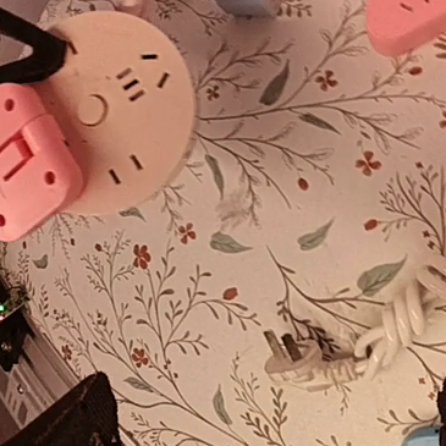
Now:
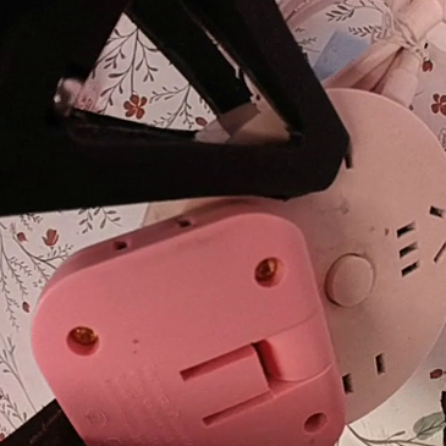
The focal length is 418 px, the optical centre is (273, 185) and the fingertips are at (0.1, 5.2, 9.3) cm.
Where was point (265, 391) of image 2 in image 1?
[22, 160]
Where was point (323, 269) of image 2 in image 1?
[73, 107]
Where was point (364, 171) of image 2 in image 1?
[85, 52]
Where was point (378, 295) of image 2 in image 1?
[114, 115]
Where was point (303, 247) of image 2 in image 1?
[30, 92]
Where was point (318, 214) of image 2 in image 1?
[63, 81]
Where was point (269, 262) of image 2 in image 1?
[8, 101]
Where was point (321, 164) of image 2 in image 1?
[42, 58]
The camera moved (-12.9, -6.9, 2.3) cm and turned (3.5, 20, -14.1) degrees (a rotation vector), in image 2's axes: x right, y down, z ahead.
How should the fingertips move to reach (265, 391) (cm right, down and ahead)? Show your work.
Same point in image 1: (22, 160)
Lens distortion: too large to triangulate
Estimated depth: about 7.6 cm
Right of the camera: about -0.2 cm
Down from the camera: about 4.1 cm
From the fingertips = (right, down, depth) - fingertips = (-0.2, 4.1, 7.6) - (0.1, 5.2, 9.3) = (-0.3, -1.1, -1.7) cm
Between the fingers? maybe
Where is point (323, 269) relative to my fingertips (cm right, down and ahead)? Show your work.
Same point in image 1: (73, 107)
Lens distortion: large, but it has little effect on this depth
With the camera's turn undone = (73, 107) rotated by (-3.5, -20, 14.1) degrees = (-114, 37)
Disparity in x = -114 - 323 = -437 px
Pixels from centre = -114 - 273 = -387 px
Depth = (focal length * move right - pixels from centre * move ahead) / disparity = (418 * (-12.9) - (-387) * 2.3) / (-437) = (-5392.2 - (-890.1)) / (-437) = -4502.1 / (-437) = 10.3 cm
Right of the camera = (x - centre x) * depth / focal length = (323 - 273) * 10.3 / 418 = 1.2 cm
Down from the camera = (y - centre y) * depth / focal length = (269 - 185) * 10.3 / 418 = 2.1 cm
From the fingertips = (right, down, depth) - fingertips = (1.2, 2.1, 10.3) - (0.1, 5.2, 9.3) = (1.1, -3.1, 1.0) cm
Between the fingers? no
